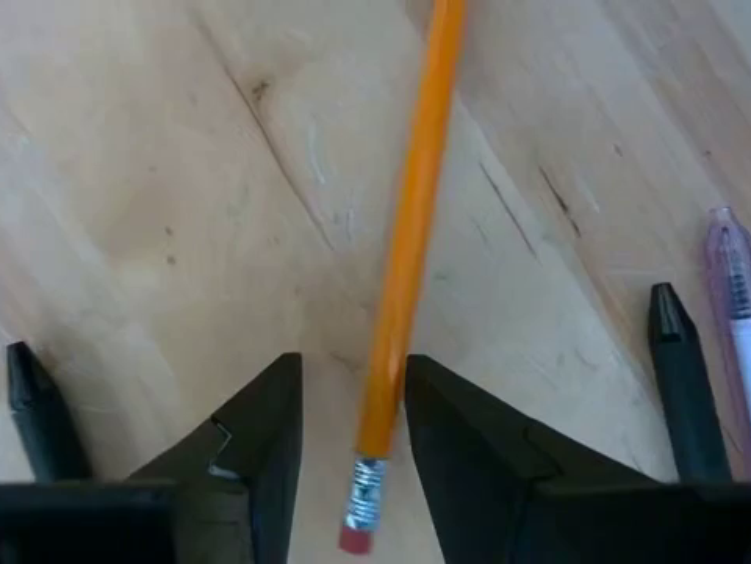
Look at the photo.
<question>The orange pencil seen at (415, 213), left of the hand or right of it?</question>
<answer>Right.</answer>
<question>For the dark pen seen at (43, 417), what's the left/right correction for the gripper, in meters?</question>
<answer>Left by 0.063 meters.</answer>
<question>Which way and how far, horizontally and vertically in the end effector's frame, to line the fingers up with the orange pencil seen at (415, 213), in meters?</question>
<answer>Right by 0.013 meters, up by 0.033 meters.</answer>
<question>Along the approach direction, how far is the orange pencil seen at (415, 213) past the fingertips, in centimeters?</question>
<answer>About 1.1 centimeters.</answer>
